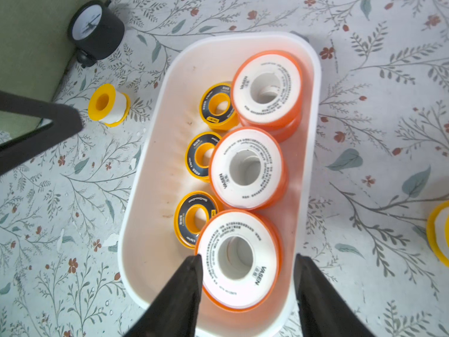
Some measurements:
Prompt: If the small yellow spool at <110, 102> were picked up and set down right beside the orange sealing tape spool at <252, 243>, would it have moved mostly away from the camera or toward the camera?
Response: toward the camera

Prompt: If a vertical line is drawn on the image halfway between the orange sealing tape spool at <252, 243> and the small yellow spool at <110, 102>, is the orange sealing tape spool at <252, 243> to its right or left?
Response: right

Prompt: If a cursor that belongs on the small yellow spool at <110, 102> sat on the orange sealing tape spool at <252, 243> instead, which way would it be off, right or left?
Response: right

